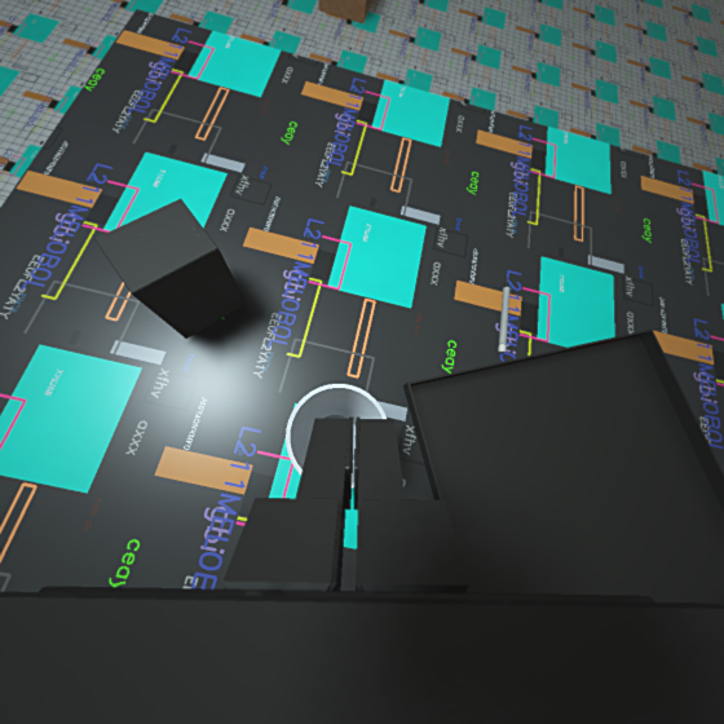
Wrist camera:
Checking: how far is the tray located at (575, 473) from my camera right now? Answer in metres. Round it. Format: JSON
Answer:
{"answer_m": 0.34}
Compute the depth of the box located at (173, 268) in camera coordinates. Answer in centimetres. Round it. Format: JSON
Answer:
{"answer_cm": 25}
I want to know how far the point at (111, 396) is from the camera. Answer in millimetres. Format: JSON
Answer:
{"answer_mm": 308}
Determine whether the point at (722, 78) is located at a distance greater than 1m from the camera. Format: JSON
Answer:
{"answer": true}
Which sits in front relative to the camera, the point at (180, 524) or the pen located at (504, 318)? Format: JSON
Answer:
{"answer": "point at (180, 524)"}
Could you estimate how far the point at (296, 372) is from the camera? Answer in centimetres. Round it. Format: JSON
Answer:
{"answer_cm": 33}
